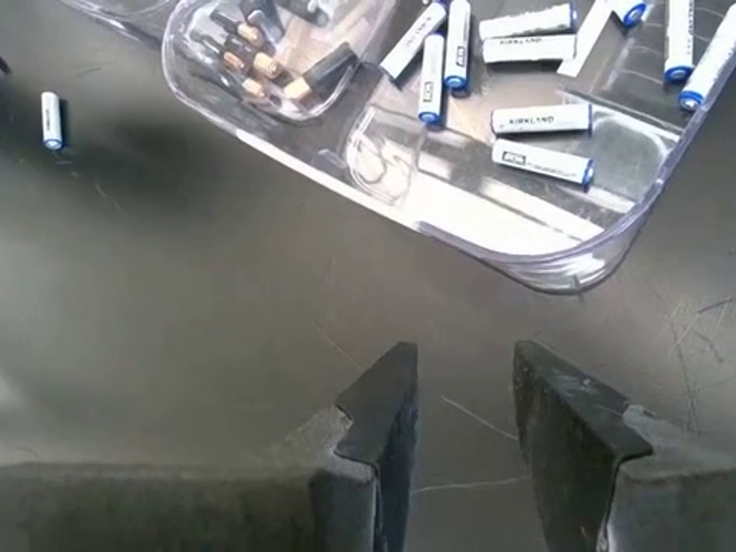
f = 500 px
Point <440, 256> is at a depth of 234 millimeters.
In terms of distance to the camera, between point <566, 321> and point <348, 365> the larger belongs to point <348, 365>.
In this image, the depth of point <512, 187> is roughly 222 millimeters.
